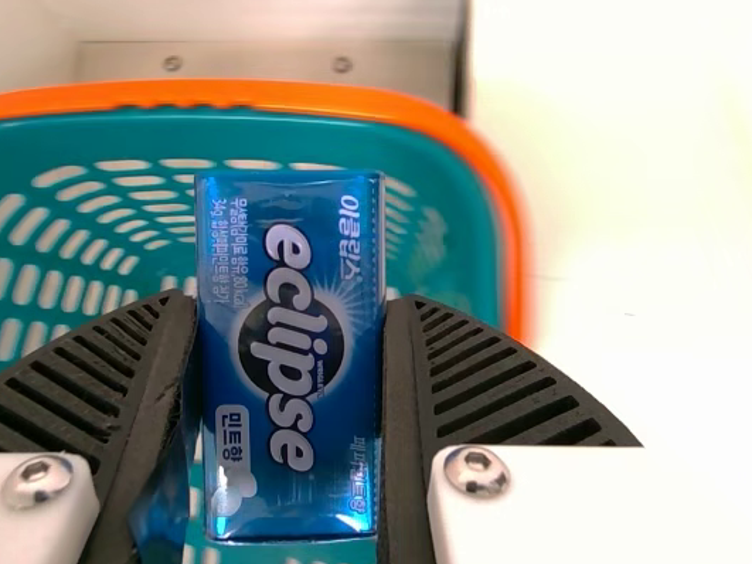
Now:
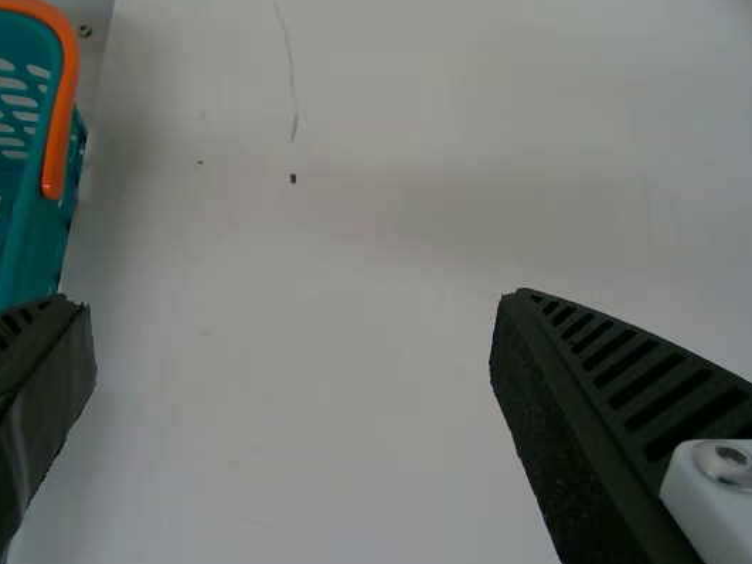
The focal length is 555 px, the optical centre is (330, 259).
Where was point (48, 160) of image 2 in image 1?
hidden
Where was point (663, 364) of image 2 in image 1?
on the gripper
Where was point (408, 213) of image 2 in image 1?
out of view
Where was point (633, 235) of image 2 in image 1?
out of view
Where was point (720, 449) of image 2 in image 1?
on the gripper
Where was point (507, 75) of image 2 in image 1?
out of view
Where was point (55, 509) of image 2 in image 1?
out of view
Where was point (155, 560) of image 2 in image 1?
out of view
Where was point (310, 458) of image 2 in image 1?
out of view
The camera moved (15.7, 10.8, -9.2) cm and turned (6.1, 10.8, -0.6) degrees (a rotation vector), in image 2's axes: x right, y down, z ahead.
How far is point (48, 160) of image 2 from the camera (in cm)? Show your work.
In image 1: hidden, so can't triangulate
Depth by eye ≈ 26.6 cm
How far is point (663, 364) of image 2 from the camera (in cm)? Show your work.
In image 1: it moves with the camera, so can't triangulate
Depth by eye ≈ 8.5 cm
